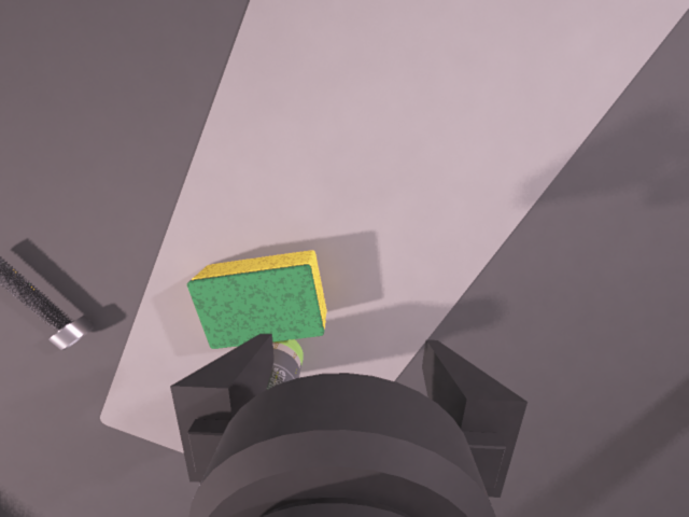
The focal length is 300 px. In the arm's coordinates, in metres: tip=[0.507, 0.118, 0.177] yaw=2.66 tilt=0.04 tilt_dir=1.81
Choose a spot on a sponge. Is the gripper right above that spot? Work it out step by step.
Sponge: pixel (259, 298)
Where the gripper would land: (347, 263)
Offset right in the picture ≈ -0.068 m
Offset up in the picture ≈ -0.016 m
Picture right, in the arm's axes = (cos(yaw), sin(yaw)) = (cos(2.66), sin(2.66)) = (-0.886, 0.463)
Picture up, in the arm's axes = (-sin(yaw), cos(yaw)) = (-0.463, -0.886)
Move = offset right × picture right + offset up × picture up = -0.068 × (-0.886, 0.463) + (-0.016) × (-0.463, -0.886) = (0.068, -0.017) m
Goal = tip + move = (0.507, 0.118) + (0.068, -0.017) = (0.575, 0.101) m
Length of the move = √(0.068² + (-0.017)²) = 0.070 m
Lined up (within 0.02 m)? 0.070 ≥ 0.02, so no
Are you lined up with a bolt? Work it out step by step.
Bolt: pixel (44, 307)
Where the gripper would land: (347, 263)
Offset right in the picture ≈ -0.265 m
Offset up in the picture ≈ -0.043 m
Picture right, in the arm's axes = (cos(yaw), sin(yaw)) = (cos(2.66), sin(2.66)) = (-0.886, 0.463)
Picture up, in the arm's axes = (-sin(yaw), cos(yaw)) = (-0.463, -0.886)
Move = offset right × picture right + offset up × picture up = -0.265 × (-0.886, 0.463) + (-0.043) × (-0.463, -0.886) = (0.255, -0.085) m
Goal = tip + move = (0.507, 0.118) + (0.255, -0.085) = (0.762, 0.033) m
Length of the move = √(0.255² + (-0.085)²) = 0.269 m
Lined up (within 0.02 m)? 0.269 ≥ 0.02, so no
